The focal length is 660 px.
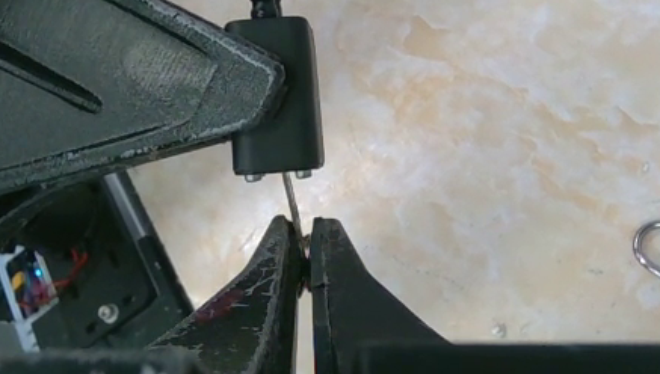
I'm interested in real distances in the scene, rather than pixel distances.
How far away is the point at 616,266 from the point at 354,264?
12.26 inches

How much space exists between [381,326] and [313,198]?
1.211ft

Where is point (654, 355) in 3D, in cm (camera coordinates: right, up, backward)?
(1.7, -0.9, -3.5)

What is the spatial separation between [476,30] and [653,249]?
0.589ft

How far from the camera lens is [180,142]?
12.3cm

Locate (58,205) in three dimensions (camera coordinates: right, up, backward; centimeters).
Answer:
(-19.9, -1.3, -48.0)

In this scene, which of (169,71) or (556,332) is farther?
(556,332)

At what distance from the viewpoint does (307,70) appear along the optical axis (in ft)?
0.420

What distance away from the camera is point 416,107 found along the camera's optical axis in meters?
0.445

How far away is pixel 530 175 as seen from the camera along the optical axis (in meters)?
0.407

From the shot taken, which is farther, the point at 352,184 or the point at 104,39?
the point at 352,184

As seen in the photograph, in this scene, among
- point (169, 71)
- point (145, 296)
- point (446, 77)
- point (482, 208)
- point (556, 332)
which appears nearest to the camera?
point (169, 71)

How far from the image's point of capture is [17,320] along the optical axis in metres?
0.512

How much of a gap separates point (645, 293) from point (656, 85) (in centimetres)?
12.6

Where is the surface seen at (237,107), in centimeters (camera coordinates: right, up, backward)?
(-1.7, 1.5, -12.1)

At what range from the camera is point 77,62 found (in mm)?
126

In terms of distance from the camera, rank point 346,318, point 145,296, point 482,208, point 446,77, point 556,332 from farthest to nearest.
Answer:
1. point 145,296
2. point 446,77
3. point 482,208
4. point 556,332
5. point 346,318

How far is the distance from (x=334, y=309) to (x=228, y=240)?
386 mm

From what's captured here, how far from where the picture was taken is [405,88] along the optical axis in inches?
17.75

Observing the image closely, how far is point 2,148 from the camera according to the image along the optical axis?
0.430 ft

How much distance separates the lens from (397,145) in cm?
44.2

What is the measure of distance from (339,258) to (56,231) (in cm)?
42.0

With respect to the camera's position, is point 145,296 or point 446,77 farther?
point 145,296
